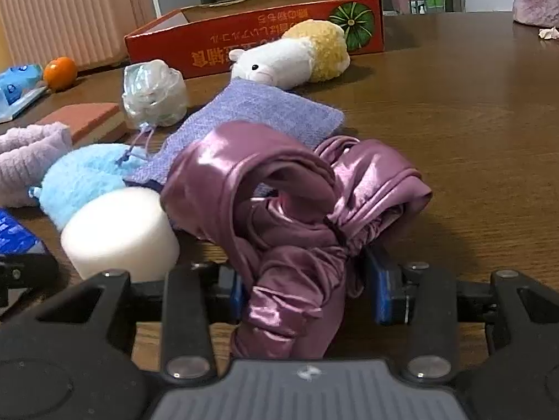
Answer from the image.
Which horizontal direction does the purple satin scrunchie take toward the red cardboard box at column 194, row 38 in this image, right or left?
left

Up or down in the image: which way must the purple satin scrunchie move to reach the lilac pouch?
up

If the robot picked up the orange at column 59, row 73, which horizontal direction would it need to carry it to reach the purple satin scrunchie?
right

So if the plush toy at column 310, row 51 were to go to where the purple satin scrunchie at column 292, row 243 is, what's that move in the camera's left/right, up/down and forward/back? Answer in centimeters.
left 0.5 cm / down 11.9 cm / back 27.1 cm

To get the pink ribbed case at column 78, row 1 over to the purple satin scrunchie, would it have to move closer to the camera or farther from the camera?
closer

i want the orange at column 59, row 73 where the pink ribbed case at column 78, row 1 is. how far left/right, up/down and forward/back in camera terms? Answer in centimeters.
right 1.8 cm / up 13.1 cm / forward 0.8 cm

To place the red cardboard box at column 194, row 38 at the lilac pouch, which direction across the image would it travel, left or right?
right

